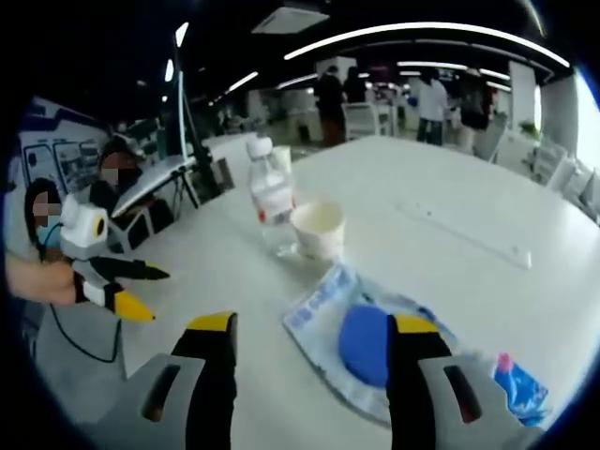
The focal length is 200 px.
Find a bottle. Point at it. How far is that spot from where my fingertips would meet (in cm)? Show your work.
Where the fingertips would meet: at (325, 309), depth ≈ 12.8 cm
Bottle: at (272, 189), depth ≈ 24.0 cm
Forward = object depth - fingertip depth = 24.0 - 12.8 = 11.2 cm
Right of the fingertips ≈ -5.7 cm
Down from the fingertips ≈ -10.3 cm
Distance = sqrt(forward^2 + right^2 + down^2) = sqrt(11.2^2 + (-5.7)^2 + (-10.3)^2) = 16.2 cm
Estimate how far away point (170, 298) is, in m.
0.258
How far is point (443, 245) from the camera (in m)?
0.264
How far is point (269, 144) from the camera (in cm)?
22.4
